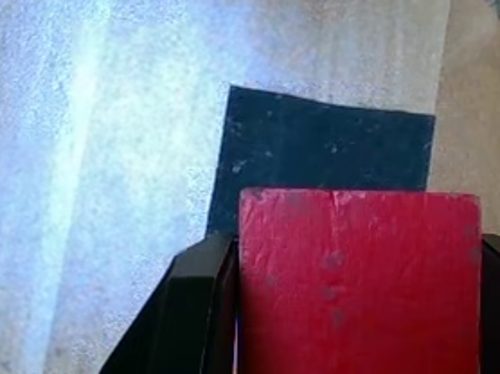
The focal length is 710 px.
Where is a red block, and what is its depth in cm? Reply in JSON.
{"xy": [360, 283], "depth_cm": 11.8}
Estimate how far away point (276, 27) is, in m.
0.171
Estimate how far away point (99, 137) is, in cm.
16.8
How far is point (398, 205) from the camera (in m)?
0.119
